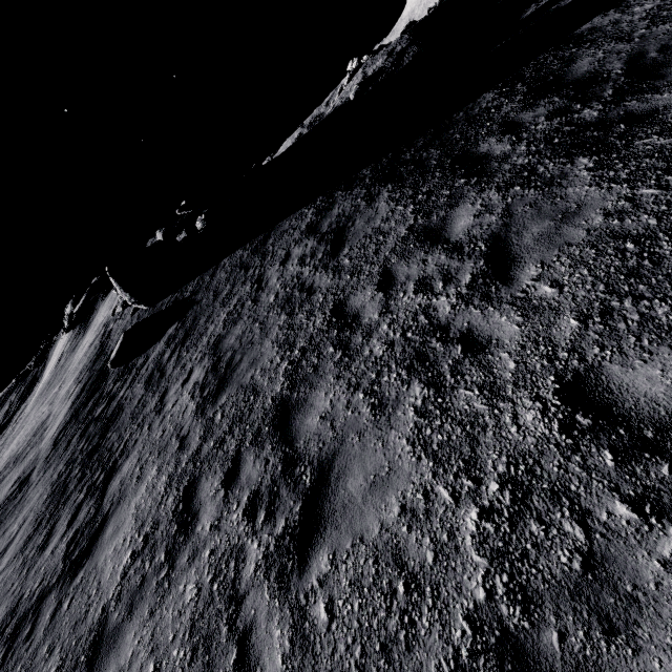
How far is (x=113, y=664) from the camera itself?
446 centimetres

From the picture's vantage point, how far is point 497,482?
117 inches

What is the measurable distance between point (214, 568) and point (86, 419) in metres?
10.7

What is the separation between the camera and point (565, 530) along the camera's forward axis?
2.50 meters

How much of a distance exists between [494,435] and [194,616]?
4.18 meters

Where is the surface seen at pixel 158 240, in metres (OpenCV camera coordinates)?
(-10.03, -5.36, 18.94)

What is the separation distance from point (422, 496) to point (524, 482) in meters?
0.94

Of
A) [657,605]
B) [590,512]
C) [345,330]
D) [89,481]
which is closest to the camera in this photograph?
[657,605]

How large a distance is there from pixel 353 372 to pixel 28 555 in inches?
388

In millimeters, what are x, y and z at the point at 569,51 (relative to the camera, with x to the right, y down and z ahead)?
(5003, -6082, 7195)

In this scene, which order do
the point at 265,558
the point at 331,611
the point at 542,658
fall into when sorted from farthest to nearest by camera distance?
the point at 265,558, the point at 331,611, the point at 542,658

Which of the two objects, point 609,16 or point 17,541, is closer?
point 609,16

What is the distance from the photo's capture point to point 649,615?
2023mm

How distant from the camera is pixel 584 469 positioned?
105 inches

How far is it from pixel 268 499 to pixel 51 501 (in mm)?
9169

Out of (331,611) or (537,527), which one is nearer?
(537,527)

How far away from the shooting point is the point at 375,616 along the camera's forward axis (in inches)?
114

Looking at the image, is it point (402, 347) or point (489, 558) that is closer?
point (489, 558)

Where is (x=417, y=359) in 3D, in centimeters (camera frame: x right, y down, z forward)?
(108, 31, 447)

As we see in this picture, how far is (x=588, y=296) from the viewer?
3506mm

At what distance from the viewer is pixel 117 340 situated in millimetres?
15344

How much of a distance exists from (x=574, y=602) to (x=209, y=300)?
432 inches

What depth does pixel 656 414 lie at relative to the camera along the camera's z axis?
8.48ft
